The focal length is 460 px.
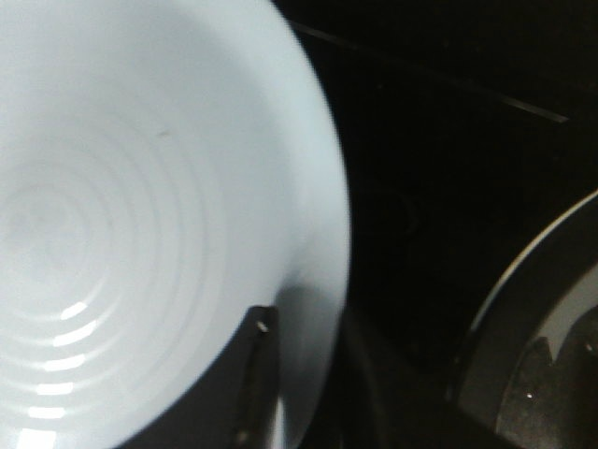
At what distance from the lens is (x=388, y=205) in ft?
0.419

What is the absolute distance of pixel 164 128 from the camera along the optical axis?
130 millimetres

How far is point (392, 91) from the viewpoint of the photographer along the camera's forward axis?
12.8 centimetres

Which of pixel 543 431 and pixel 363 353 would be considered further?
pixel 543 431

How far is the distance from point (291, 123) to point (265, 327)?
0.156ft

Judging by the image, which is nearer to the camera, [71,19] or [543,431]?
[543,431]

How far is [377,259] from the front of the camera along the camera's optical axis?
12.7 centimetres

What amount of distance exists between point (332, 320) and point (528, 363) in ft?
0.163

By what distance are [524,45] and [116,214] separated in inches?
4.78

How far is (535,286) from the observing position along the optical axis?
114 millimetres

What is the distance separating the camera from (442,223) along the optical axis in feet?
0.414

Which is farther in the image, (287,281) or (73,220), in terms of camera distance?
(73,220)

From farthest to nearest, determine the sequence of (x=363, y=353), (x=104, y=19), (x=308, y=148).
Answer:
1. (x=104, y=19)
2. (x=308, y=148)
3. (x=363, y=353)

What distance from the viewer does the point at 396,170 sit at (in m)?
0.127

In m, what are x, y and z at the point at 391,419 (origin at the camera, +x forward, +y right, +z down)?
(0.067, 0.014, 0.030)

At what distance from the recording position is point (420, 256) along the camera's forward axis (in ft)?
0.414

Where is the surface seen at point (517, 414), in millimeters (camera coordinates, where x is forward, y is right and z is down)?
(112, 53, 48)

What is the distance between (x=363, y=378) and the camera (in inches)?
3.13

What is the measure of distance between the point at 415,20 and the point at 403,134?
32 millimetres

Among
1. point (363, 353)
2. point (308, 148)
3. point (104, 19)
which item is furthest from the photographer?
point (104, 19)

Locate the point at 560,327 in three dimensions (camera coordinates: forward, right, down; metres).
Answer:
(0.111, 0.063, 0.027)

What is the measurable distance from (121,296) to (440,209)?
0.305ft

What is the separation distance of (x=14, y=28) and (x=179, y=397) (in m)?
0.115
